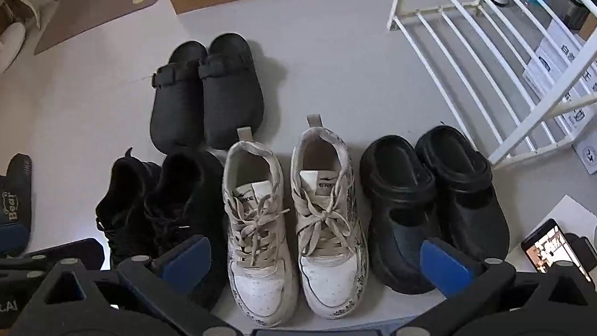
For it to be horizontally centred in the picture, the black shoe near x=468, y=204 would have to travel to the left.
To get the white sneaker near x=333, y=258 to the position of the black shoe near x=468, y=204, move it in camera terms 20.5 cm to the right, 7.2 cm up and 0.8 cm forward.
